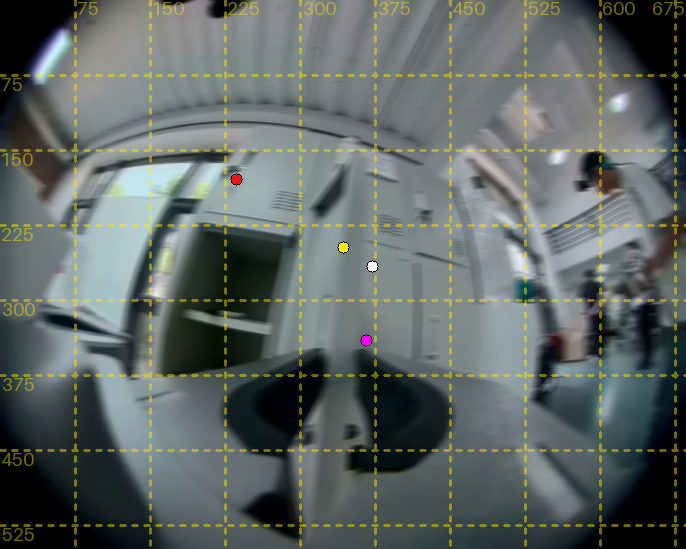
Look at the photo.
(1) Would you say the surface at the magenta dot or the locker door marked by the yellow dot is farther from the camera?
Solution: the surface at the magenta dot
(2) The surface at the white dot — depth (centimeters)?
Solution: 39 cm
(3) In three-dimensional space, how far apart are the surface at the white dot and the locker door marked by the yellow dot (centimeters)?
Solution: 28 cm
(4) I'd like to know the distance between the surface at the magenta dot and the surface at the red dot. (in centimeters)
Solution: 54 cm
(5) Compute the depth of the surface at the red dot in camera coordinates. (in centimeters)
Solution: 38 cm
